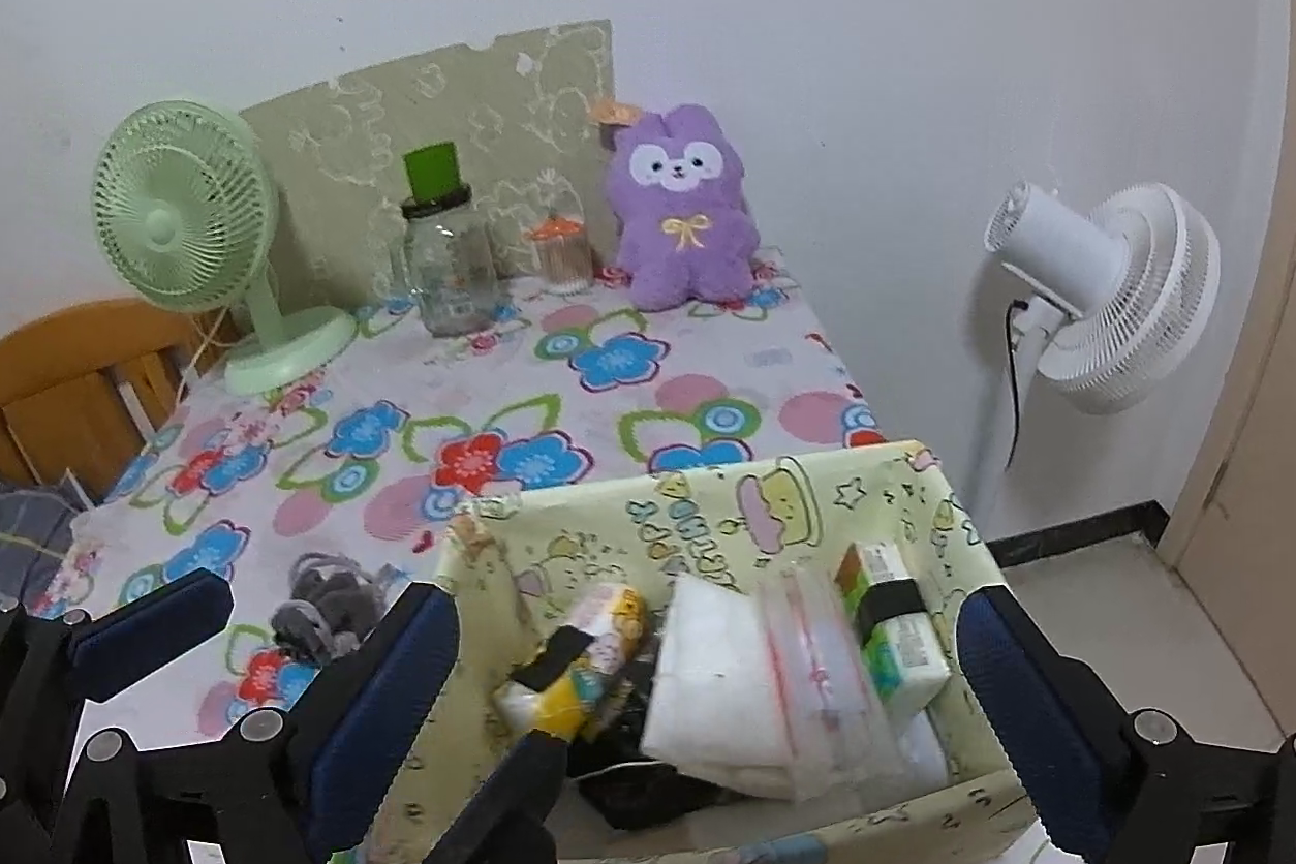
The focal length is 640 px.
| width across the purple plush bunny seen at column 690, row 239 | 4.9 inches |
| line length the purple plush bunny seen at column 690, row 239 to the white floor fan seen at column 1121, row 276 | 18.6 inches |
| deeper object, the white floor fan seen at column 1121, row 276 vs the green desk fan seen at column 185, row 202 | The white floor fan |
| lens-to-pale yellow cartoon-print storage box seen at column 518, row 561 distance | 10.2 inches |
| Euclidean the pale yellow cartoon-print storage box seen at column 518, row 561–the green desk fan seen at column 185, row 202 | 18.7 inches |
